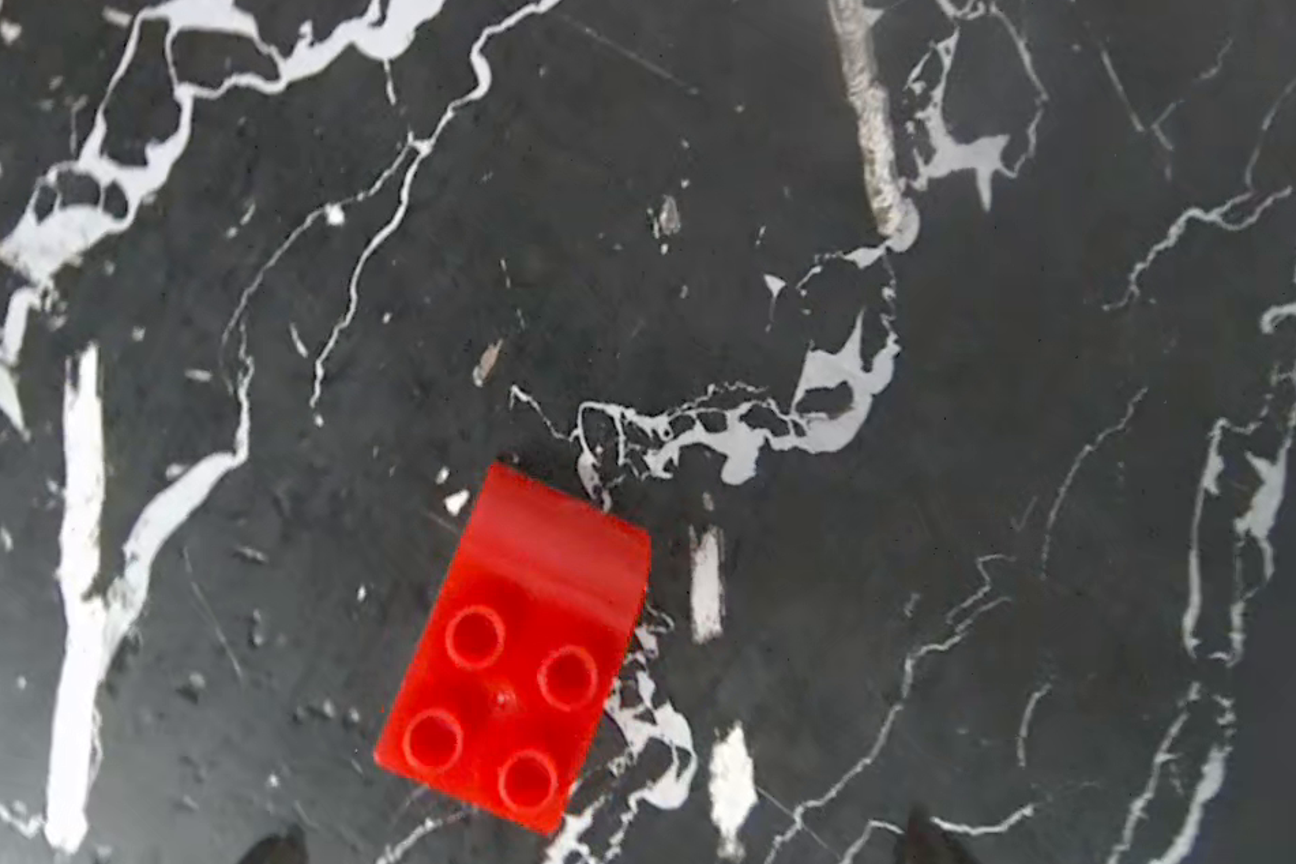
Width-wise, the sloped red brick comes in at 3.1 cm.
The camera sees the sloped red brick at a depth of 14.8 cm.
